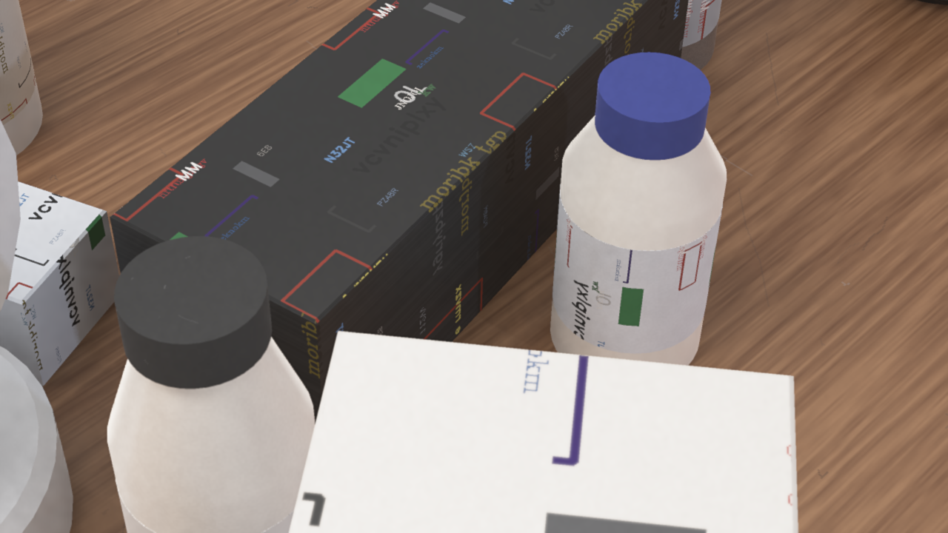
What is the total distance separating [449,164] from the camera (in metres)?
0.457

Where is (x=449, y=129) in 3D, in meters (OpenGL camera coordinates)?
(-0.007, 0.040, -0.468)

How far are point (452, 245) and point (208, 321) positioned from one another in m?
0.158

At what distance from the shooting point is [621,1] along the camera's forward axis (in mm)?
515

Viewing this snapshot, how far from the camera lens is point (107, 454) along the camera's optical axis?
18.21 inches

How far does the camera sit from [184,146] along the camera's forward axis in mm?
559

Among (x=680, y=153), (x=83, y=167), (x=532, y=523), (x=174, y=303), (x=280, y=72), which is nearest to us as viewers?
(x=532, y=523)

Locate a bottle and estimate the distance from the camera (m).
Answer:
(638, 216), 0.437 m

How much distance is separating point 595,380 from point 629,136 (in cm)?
20.9

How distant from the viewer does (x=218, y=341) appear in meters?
0.312

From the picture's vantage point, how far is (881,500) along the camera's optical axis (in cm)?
45.5

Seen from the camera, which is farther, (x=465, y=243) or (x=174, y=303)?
(x=465, y=243)

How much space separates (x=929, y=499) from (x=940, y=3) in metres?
0.242

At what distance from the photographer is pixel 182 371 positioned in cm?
31.6

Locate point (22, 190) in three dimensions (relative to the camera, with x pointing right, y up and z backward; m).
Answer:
(-0.135, 0.023, -0.488)

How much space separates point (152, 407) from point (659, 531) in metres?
0.148

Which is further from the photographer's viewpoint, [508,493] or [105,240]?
[105,240]

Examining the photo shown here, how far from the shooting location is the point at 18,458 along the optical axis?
41.7 centimetres
